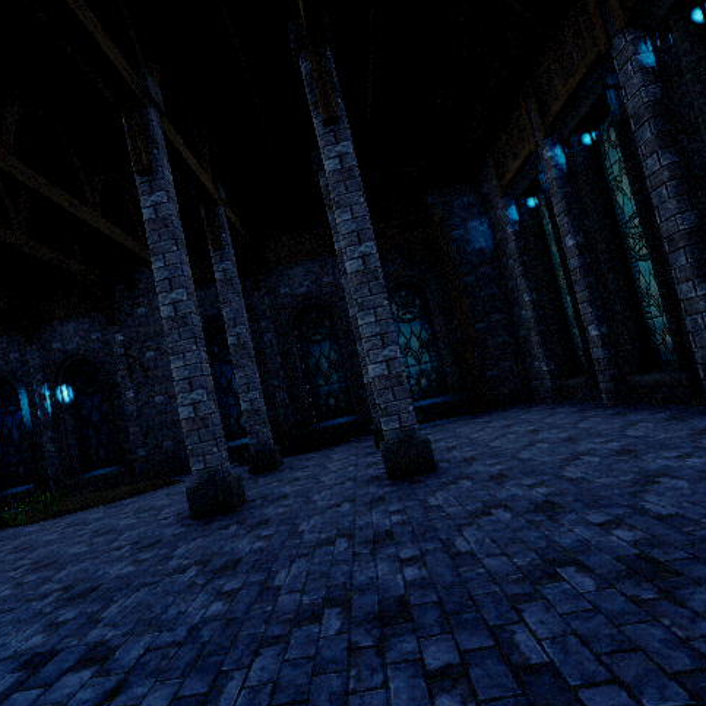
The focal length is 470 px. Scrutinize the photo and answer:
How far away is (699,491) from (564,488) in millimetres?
1077

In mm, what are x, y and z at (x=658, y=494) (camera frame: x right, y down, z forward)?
(2517, 1192, 4105)

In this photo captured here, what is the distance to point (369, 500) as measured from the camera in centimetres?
591

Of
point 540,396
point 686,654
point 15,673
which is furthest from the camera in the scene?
point 540,396

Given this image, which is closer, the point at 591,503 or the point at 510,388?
the point at 591,503

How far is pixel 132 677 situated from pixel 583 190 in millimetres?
10482

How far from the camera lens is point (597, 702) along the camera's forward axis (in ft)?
6.04

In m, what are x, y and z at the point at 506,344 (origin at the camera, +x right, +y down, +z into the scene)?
(4.60, -0.23, 14.82)

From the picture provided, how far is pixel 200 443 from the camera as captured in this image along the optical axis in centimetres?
701

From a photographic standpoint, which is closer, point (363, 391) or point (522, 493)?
point (522, 493)

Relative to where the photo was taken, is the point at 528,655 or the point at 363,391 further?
the point at 363,391

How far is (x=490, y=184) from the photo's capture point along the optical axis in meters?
14.3

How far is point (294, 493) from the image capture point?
24.4 ft

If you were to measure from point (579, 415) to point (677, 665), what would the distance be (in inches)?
324

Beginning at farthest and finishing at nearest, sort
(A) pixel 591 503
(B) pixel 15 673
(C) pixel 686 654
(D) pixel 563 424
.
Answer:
(D) pixel 563 424 → (A) pixel 591 503 → (B) pixel 15 673 → (C) pixel 686 654

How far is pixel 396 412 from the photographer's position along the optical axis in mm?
7018

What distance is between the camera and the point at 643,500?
4.03 meters

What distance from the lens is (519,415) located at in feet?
38.3

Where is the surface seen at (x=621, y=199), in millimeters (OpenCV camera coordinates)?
(4890, -2802, 9244)

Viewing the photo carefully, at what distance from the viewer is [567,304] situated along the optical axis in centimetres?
1219

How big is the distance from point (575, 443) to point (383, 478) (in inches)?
109

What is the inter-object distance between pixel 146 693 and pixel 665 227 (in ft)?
28.0

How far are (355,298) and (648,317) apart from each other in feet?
18.8
